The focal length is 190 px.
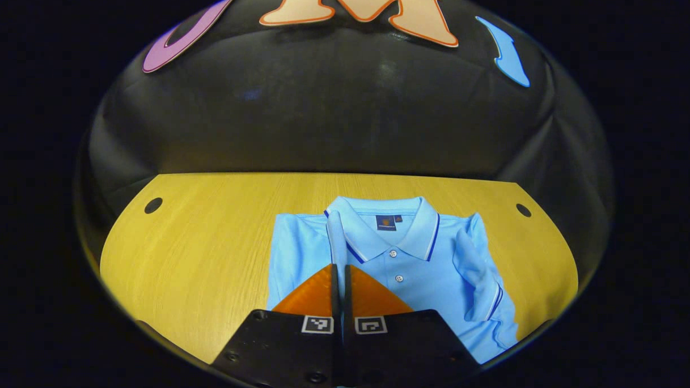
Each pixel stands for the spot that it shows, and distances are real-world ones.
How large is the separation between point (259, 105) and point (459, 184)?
15.91 inches

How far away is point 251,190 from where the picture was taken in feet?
0.861

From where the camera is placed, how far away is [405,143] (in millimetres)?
295

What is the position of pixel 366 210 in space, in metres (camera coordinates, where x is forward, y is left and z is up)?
(0.243, -0.029, -0.025)

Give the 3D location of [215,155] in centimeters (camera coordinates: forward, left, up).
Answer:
(27.0, 24.4, 8.3)

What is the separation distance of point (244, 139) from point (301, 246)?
22.3 centimetres

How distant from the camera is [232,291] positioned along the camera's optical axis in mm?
128

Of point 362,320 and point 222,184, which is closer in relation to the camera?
point 362,320

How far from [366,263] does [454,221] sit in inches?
6.00

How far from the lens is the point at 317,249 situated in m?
0.187

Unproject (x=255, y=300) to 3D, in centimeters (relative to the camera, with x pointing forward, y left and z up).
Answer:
(12.9, 8.5, -11.5)

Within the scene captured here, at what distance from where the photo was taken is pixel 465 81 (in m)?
0.203

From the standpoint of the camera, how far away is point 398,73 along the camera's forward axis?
0.205 metres

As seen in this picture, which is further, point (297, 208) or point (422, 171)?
point (422, 171)

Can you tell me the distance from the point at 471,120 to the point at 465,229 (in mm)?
234

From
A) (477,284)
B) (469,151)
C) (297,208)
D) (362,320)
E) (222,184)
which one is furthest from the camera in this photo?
(469,151)

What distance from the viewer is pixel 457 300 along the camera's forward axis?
0.434 ft

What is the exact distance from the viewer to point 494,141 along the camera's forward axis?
0.292 metres

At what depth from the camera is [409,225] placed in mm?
225

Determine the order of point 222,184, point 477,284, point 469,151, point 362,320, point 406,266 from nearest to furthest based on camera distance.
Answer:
point 362,320
point 477,284
point 406,266
point 222,184
point 469,151

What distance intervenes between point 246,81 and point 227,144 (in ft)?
0.427

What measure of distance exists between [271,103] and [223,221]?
0.205m

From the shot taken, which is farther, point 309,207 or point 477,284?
point 309,207
